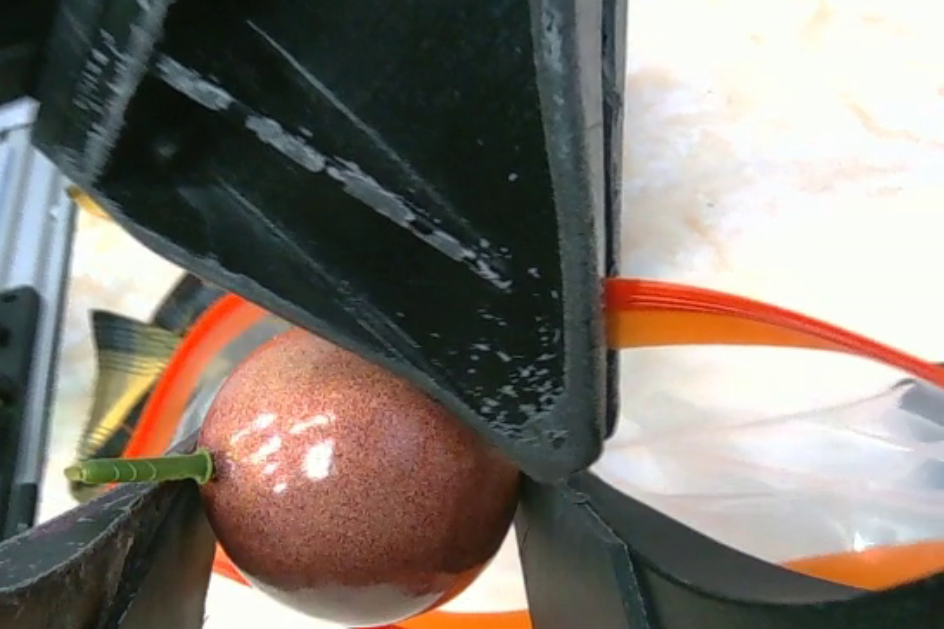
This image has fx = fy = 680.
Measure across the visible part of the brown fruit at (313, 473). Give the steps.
Actual size ≈ 5.6 cm
Edges: (208, 406), (475, 576)
Size in the image = √((475 - 208)² + (576 - 406)²) = 317 px
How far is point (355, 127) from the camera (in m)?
0.08
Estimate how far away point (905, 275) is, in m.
0.34
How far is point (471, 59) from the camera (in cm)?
6.9
